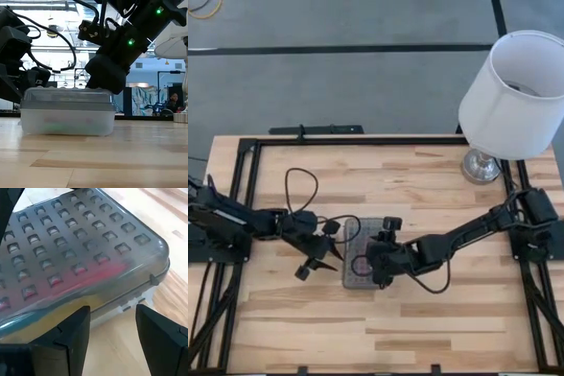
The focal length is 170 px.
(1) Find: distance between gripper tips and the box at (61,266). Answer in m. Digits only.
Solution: 0.050
